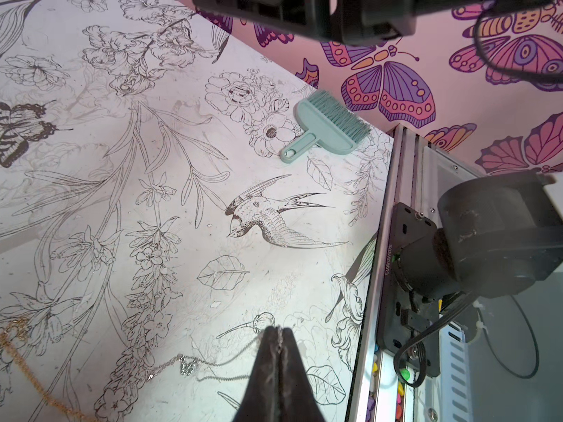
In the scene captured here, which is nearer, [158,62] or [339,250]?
[339,250]

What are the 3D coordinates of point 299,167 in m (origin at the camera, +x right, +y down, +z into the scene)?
(0.026, -0.059, 0.339)

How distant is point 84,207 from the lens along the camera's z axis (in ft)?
0.727

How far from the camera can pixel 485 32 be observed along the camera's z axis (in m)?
0.342

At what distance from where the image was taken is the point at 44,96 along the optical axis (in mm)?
260

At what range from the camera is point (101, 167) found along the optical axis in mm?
245

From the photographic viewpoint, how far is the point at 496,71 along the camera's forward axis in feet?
1.196

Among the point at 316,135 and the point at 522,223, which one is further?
the point at 316,135

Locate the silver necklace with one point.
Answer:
[187,366]

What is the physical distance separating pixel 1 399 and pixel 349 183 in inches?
15.07

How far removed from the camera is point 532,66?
1.147 feet

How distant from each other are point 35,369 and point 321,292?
9.23 inches

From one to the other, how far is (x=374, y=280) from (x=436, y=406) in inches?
4.80

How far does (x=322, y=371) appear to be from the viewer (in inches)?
8.81

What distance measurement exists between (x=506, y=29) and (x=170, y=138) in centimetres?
48.4

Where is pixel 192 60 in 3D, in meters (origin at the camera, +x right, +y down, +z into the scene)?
(-0.142, -0.224, 0.371)

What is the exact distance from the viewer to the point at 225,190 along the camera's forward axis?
28.1cm

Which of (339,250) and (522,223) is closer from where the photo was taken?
(522,223)
